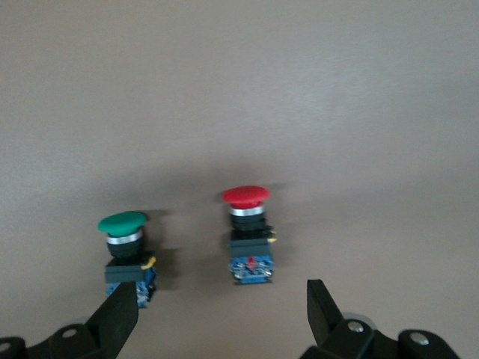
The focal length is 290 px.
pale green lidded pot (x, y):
Pale green lidded pot not visible
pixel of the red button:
(248, 238)
